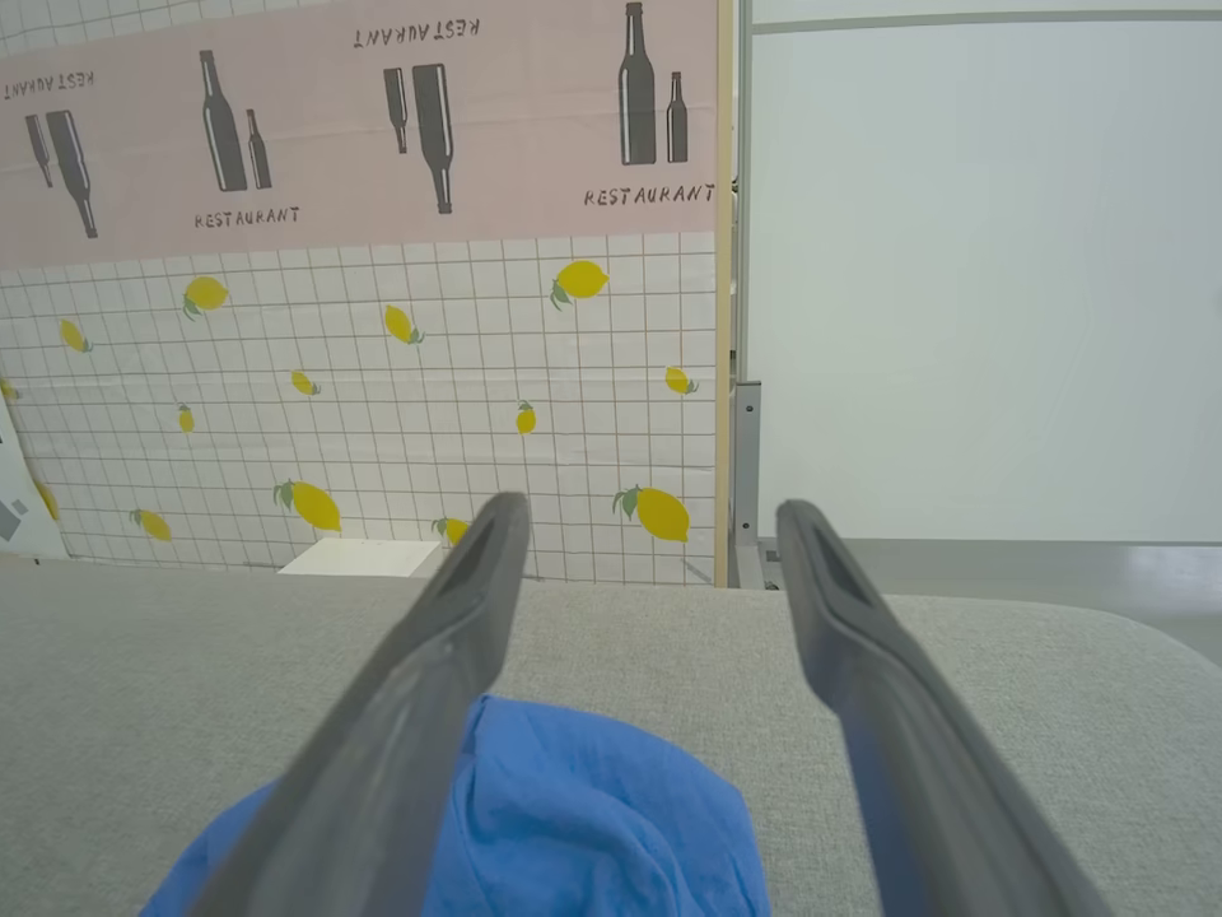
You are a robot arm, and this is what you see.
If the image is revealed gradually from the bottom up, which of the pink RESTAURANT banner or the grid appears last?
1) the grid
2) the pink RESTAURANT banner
2)
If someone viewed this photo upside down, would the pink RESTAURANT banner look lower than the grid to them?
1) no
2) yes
2)
